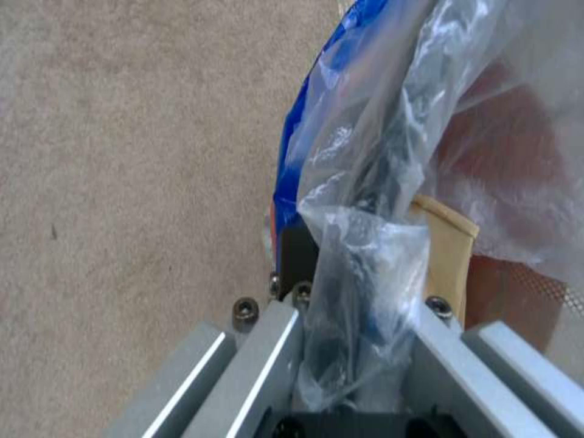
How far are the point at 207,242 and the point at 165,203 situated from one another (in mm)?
64

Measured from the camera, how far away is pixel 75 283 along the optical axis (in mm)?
336

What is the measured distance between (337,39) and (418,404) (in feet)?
0.375

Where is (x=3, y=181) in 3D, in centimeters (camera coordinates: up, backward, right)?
(3.0, -32.5, -31.9)

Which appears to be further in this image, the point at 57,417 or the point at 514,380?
the point at 57,417

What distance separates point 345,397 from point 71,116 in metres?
0.406

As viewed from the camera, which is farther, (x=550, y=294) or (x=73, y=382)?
(x=73, y=382)

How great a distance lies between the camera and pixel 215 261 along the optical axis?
38.4 centimetres

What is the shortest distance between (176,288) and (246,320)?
303 mm

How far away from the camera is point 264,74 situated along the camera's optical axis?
42.7 centimetres

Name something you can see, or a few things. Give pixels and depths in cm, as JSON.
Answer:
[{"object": "bin", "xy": [505, 152], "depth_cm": 16.9}]

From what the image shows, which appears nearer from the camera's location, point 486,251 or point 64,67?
point 486,251

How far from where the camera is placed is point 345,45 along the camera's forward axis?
0.131 m

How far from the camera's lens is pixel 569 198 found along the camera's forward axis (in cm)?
16.2

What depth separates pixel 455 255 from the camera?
6.22 inches

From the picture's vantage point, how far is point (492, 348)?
2.97 inches

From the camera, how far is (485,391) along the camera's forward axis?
6.4cm

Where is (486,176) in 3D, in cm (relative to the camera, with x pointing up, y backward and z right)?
(1.8, -17.6, 11.6)
